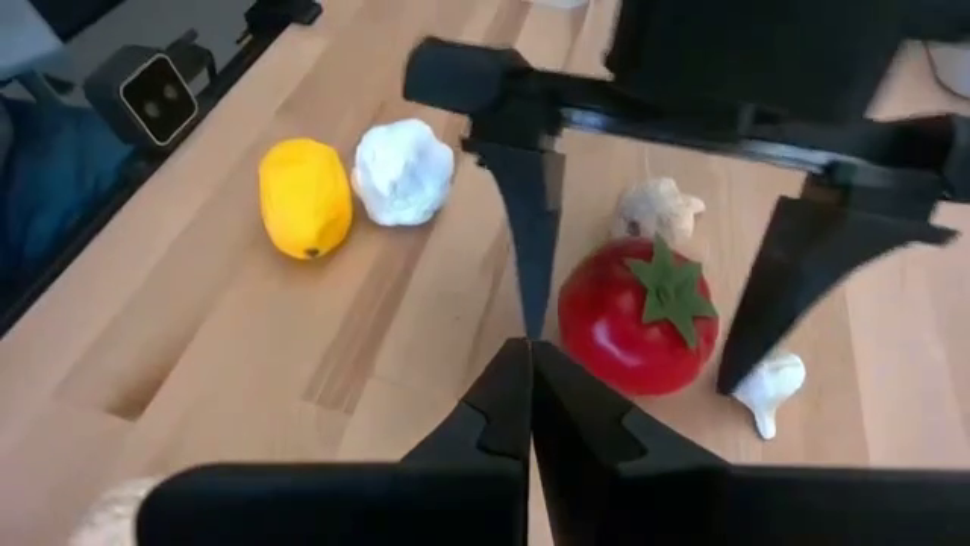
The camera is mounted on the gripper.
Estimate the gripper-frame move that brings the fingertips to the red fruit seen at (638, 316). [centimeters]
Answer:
It's 4.8 centimeters right, 2.7 centimeters down and 7.9 centimeters forward in the gripper's frame.
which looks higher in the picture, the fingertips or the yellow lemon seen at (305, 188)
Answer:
The yellow lemon seen at (305, 188) is higher in the picture.
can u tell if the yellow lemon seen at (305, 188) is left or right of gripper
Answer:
left
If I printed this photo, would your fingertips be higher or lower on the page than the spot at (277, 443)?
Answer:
In the photo, the fingertips appear higher than the spot at (277, 443).
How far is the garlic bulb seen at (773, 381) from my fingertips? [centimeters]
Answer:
Looks like 15.3 centimeters.
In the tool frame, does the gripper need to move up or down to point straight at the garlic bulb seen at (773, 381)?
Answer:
Move down.
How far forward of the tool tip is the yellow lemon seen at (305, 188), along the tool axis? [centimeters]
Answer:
Around 15.2 centimeters to go.
